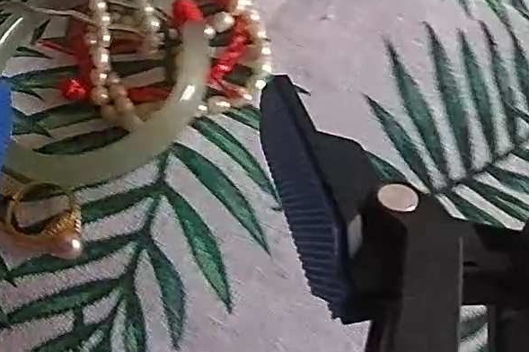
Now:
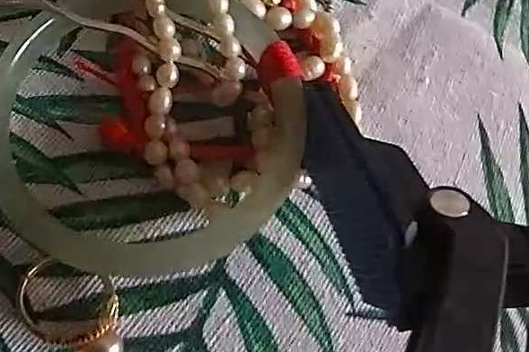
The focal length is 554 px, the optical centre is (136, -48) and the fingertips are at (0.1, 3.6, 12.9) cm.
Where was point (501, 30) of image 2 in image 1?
out of view
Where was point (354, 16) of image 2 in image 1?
out of view
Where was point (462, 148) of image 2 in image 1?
[371, 65]
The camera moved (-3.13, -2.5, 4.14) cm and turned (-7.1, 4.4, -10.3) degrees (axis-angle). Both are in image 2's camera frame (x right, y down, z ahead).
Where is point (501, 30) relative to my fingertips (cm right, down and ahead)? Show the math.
Same point in image 1: out of view, so can't triangulate
Depth by eye ≈ 13.8 cm
Right of the camera ≈ 10.9 cm
Down from the camera ≈ 2.3 cm
From the fingertips = (right, down, depth) - fingertips = (10.9, 2.3, 13.8) - (0.1, 3.6, 12.9) = (10.8, -1.3, 0.9) cm
Between the fingers? no
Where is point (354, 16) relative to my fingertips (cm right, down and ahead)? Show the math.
Same point in image 1: out of view, so can't triangulate
Depth by eye ≈ 14.1 cm
Right of the camera ≈ 5.9 cm
Down from the camera ≈ 1.7 cm
From the fingertips = (right, down, depth) - fingertips = (5.9, 1.7, 14.1) - (0.1, 3.6, 12.9) = (5.8, -1.9, 1.2) cm
Between the fingers? no
